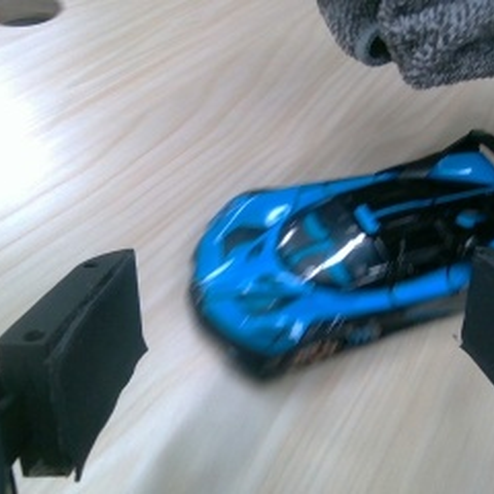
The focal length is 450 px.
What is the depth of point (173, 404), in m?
0.15
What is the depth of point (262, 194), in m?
0.17
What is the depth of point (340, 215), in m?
0.17
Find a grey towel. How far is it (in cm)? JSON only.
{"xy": [451, 42], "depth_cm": 13.3}
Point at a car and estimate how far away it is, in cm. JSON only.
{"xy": [330, 260], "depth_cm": 15.7}
